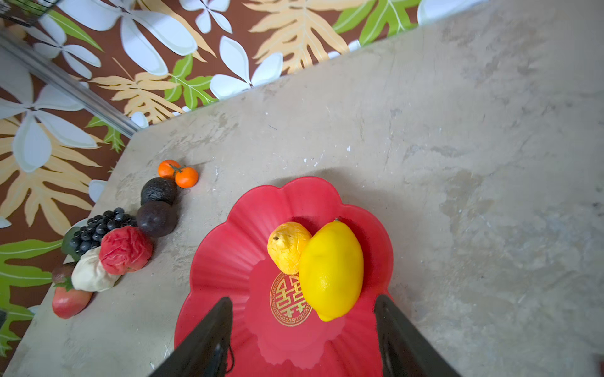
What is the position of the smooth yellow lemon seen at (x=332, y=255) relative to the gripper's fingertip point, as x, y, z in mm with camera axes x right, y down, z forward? 29, 8, 100
